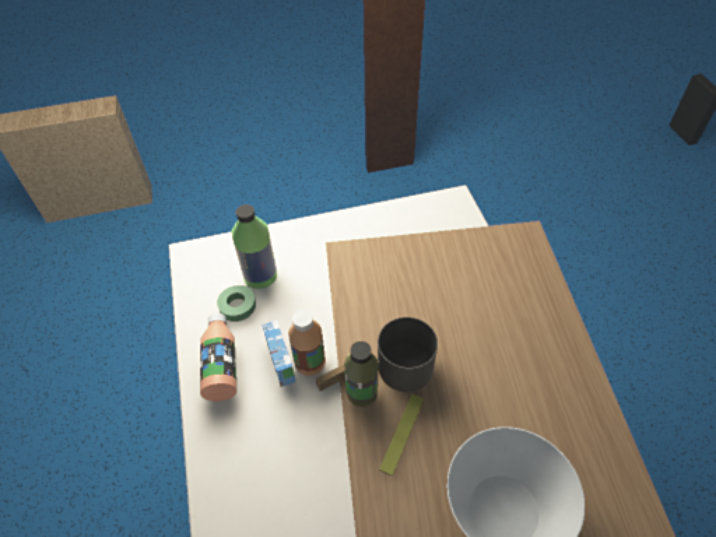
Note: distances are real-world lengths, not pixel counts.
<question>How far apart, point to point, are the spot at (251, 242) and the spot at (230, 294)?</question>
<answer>Roughly 12 cm.</answer>
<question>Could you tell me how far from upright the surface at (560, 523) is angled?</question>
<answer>Roughly 28 degrees.</answer>
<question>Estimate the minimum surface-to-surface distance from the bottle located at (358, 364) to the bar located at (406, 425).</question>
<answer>Roughly 5 cm.</answer>
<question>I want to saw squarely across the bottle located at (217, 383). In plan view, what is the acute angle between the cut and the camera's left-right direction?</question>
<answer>Roughly 8 degrees.</answer>
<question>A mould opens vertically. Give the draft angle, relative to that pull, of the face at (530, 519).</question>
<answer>Roughly 88 degrees.</answer>
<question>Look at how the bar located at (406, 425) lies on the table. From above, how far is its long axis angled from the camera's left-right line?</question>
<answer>Roughly 66 degrees.</answer>
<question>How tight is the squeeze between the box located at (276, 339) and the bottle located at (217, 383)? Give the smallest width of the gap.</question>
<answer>Roughly 5 cm.</answer>
